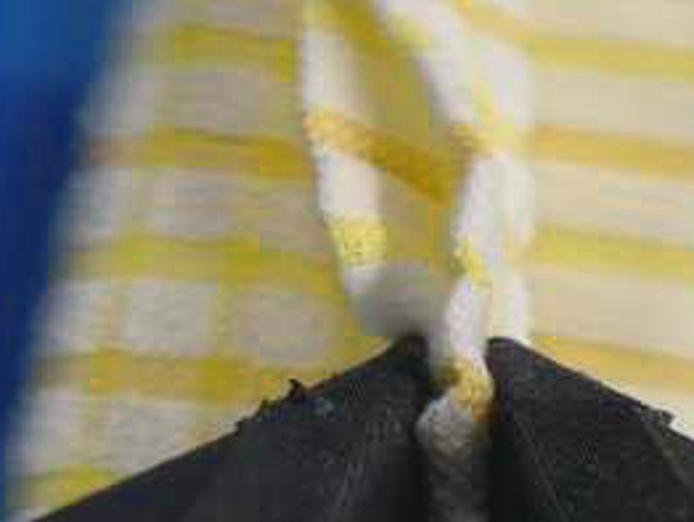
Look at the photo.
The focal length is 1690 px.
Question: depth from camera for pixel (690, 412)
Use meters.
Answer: The depth is 0.205 m.

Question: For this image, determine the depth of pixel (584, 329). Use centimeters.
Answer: 20.9 cm or so.

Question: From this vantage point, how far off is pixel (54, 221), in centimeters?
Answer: 22.8 cm from the camera.

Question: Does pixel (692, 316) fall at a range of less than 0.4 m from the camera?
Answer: Yep.

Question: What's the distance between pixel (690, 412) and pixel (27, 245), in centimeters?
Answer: Best guess: 9.0 cm.

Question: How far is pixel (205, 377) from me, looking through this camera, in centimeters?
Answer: Close to 20.9 cm.

